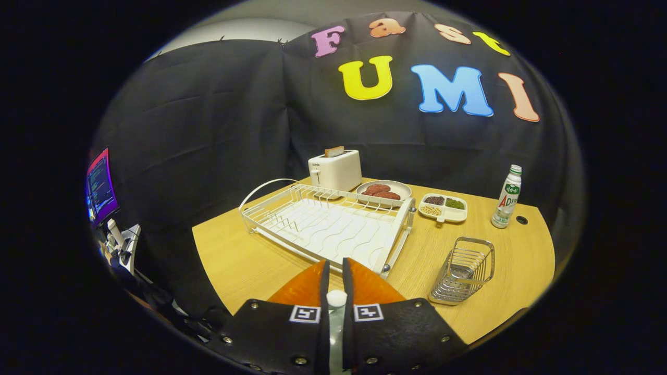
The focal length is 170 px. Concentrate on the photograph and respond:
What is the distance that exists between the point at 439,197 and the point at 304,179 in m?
0.638

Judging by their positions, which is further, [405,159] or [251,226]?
[405,159]

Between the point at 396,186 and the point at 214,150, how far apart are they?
0.941 metres

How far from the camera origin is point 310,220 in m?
0.485

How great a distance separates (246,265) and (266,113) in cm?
93.9

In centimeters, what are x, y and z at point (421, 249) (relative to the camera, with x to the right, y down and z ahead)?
(18.0, 13.9, 32.5)

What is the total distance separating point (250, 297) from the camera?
0.237 m

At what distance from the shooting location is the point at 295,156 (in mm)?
1075

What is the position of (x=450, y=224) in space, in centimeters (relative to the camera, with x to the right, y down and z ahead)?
(30.3, 9.4, 38.7)

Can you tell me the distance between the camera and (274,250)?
0.374 meters

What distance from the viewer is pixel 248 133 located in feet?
2.713

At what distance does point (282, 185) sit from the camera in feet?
3.533

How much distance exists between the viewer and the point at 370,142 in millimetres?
783

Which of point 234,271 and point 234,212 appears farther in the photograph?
point 234,212

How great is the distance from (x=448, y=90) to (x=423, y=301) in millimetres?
796

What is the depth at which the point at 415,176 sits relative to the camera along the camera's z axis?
0.744 metres

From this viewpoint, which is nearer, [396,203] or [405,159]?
[396,203]
